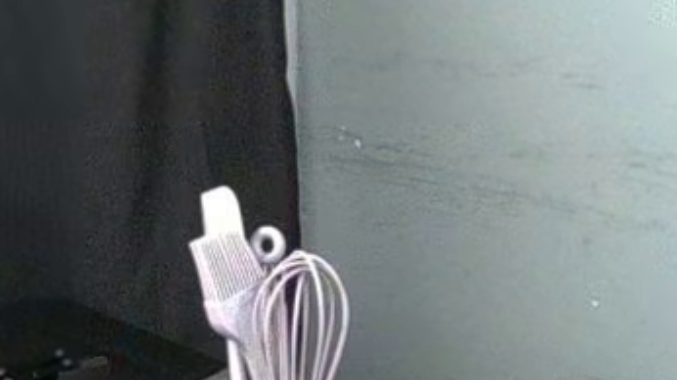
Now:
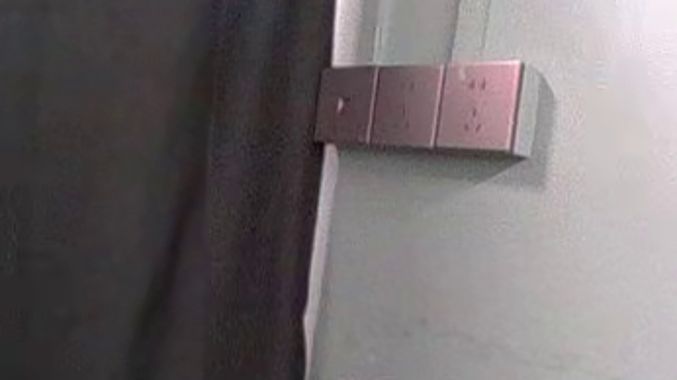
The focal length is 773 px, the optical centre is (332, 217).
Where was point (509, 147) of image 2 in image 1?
out of view
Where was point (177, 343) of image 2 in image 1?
[177, 111]
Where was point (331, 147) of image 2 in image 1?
out of view
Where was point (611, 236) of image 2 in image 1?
out of view
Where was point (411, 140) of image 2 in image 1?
out of view
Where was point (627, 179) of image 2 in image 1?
out of view
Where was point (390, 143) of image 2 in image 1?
out of view
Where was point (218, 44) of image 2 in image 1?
out of view
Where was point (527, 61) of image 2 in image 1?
out of view
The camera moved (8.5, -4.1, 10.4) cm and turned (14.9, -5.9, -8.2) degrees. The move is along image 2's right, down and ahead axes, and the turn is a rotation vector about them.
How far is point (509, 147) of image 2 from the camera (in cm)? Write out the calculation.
Same point in image 1: out of view, so can't triangulate
Depth ~ 72.0 cm
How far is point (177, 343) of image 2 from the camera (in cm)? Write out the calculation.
Same point in image 1: (177, 111)
Lens distortion: small
Corrected for the turn = (177, 111) rotated by (-14.9, 5.9, 8.2) degrees = (261, 298)
Parallax in x = 261 - 177 = 84 px
Pixels from centre = 261 - 332 = -71 px
Depth = (focal length * move right - pixels from centre * move ahead) / parallax = (773 * 8.5 - (-71) * 10.4) / 84 = (6570.5 - (-738.4)) / 84 = 7308.9 / 84 = 87.0 cm
